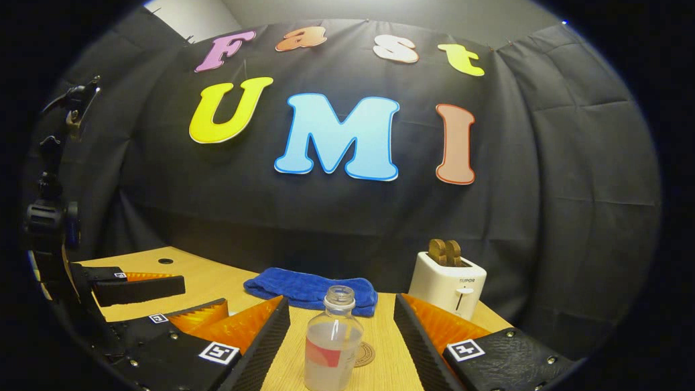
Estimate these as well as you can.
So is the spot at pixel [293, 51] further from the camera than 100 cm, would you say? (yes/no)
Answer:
No
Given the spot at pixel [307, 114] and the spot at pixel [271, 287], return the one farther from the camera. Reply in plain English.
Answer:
Given the spot at pixel [307, 114] and the spot at pixel [271, 287], the farther one from the lens is the spot at pixel [307, 114].
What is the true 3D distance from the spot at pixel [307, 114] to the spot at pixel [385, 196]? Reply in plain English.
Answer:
The estimated distance from the spot at pixel [385, 196] to the spot at pixel [307, 114] is 35.3 cm.
